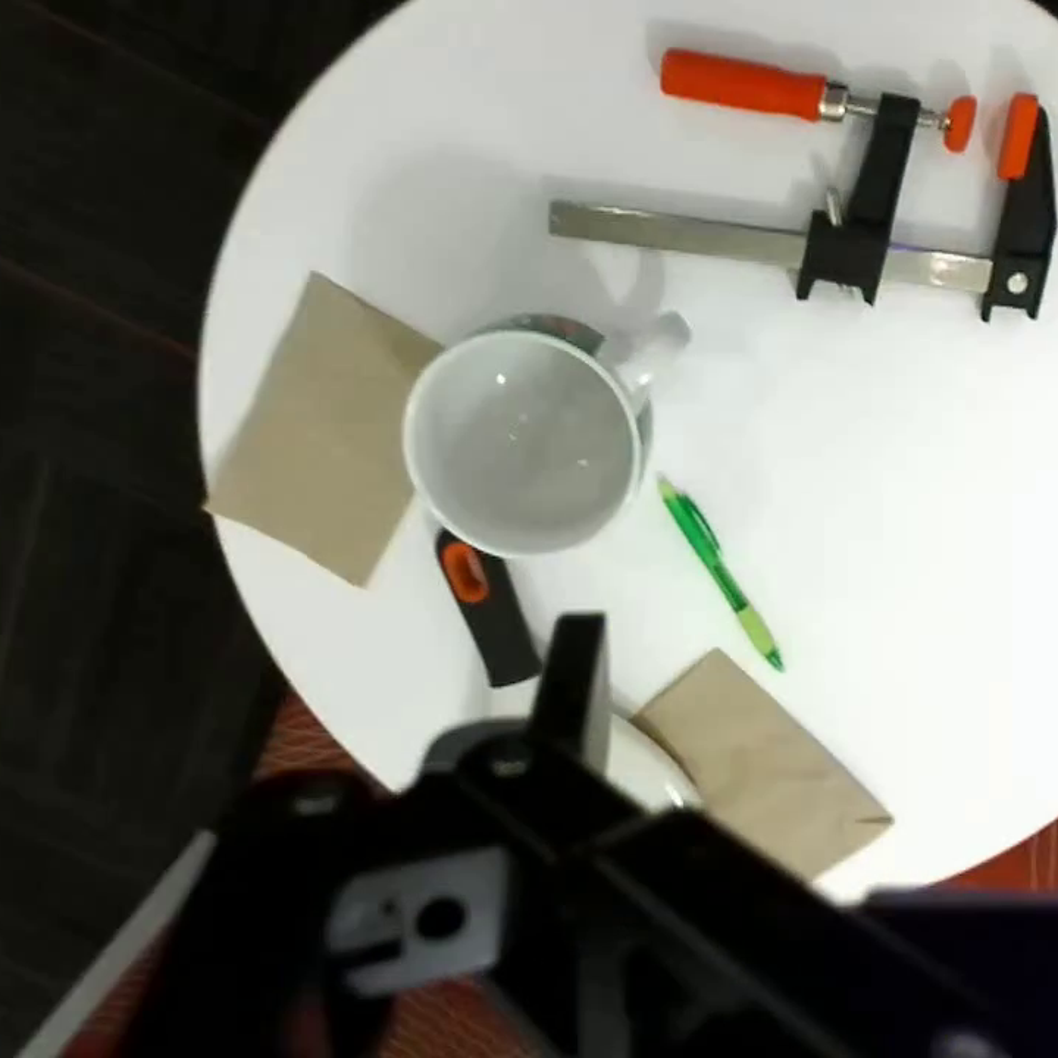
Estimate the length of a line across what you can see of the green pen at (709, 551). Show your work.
True size ≈ 14.1 cm
Edges: (663, 477), (782, 668)
Size in the image = √((782 - 663)² + (668 - 477)²) = 225 px
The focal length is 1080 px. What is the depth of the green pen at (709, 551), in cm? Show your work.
Depth = focal length · true size / size in the image = 1080 · 14.1 / 225 = 67.7 cm
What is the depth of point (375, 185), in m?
0.565
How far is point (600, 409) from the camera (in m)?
0.565
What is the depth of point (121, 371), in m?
1.368
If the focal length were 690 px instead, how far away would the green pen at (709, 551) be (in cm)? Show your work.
Depth = focal length · true size / size in the image = 690 · 14.1 / 225 = 43.2 cm
